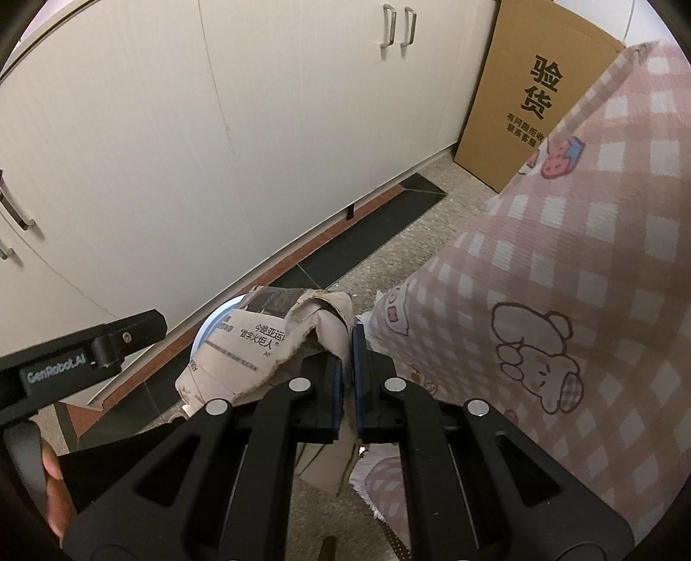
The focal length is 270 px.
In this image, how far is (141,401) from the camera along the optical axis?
51.1 centimetres

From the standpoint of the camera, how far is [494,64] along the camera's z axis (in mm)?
607

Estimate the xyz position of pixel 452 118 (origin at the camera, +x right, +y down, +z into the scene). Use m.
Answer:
(0.387, -0.544, 0.818)

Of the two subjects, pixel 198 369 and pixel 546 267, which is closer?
pixel 546 267

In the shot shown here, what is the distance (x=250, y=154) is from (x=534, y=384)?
48.8 cm

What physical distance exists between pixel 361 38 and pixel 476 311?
20.03 inches

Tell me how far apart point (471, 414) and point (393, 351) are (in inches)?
10.66

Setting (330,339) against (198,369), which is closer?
(330,339)

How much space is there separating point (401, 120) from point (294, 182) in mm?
353

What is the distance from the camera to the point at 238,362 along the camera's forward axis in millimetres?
141

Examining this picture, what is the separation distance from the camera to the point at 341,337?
11.0cm

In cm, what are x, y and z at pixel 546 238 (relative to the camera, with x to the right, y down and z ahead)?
(7.8, -1.1, 8.3)

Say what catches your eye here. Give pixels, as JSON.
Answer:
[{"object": "bin", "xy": [213, 324]}]

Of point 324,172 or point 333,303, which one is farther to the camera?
point 324,172

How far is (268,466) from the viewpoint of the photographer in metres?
0.04

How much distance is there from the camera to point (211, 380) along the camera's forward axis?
0.458 ft

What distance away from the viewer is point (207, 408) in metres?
0.06

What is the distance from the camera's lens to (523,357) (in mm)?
112
